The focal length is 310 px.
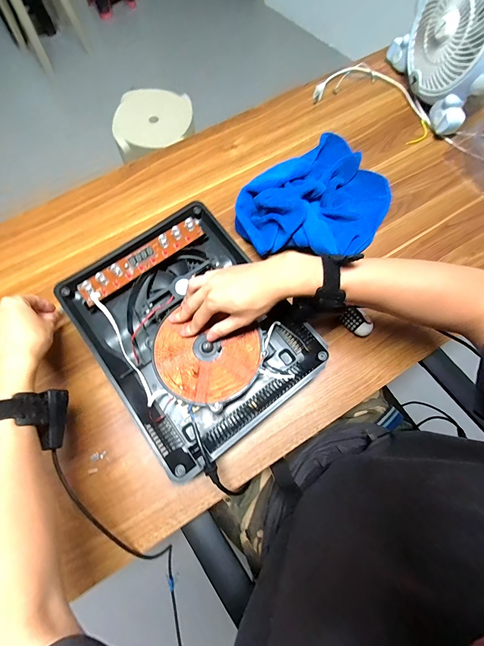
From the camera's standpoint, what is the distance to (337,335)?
51.3 cm

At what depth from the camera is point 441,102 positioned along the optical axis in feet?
2.05

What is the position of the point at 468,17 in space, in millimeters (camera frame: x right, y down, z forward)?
(399, -537, 553)

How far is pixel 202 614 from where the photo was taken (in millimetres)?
561

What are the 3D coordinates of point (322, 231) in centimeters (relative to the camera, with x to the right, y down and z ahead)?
(13.1, -15.0, 51.4)

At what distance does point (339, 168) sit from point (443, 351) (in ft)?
1.31

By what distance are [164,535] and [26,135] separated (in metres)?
2.30

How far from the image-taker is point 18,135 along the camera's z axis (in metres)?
1.84

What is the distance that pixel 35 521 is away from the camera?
287 mm

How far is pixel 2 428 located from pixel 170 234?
0.33 m

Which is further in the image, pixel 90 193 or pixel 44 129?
pixel 44 129

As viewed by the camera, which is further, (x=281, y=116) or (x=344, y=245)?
(x=281, y=116)

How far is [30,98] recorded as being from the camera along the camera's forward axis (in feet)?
5.76

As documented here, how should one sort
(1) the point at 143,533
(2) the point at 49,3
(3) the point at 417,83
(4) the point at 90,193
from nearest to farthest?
(1) the point at 143,533
(4) the point at 90,193
(3) the point at 417,83
(2) the point at 49,3

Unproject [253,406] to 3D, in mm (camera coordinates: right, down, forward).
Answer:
(17, 122, 463)

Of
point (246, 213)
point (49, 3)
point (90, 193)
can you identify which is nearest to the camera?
point (246, 213)

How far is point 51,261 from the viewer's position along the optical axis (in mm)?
556

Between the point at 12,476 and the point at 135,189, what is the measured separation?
504mm

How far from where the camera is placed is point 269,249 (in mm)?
529

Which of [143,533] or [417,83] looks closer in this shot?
[143,533]

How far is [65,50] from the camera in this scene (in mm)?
1846

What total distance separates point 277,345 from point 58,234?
0.44 metres

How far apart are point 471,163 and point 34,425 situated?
2.728 feet
